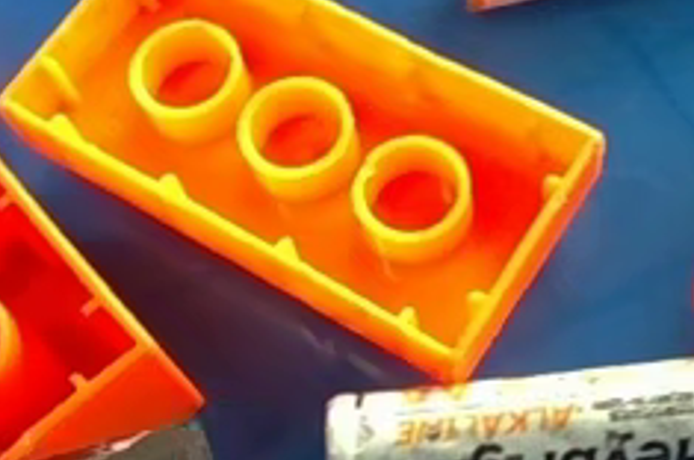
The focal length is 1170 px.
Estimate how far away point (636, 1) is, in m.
0.149
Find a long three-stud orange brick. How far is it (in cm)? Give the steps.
Pixel: (299, 140)
Opposite edges: (79, 3), (537, 267)
Apparent size = √((537 − 79)² + (267 − 3)²) = 529 px
Actual size ≈ 6.1 cm
Distance from the camera = focal length × actual size ÷ apparent size = 1170 × 6.1 ÷ 529 = 13.5 cm
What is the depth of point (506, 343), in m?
0.133
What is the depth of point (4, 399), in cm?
11.6
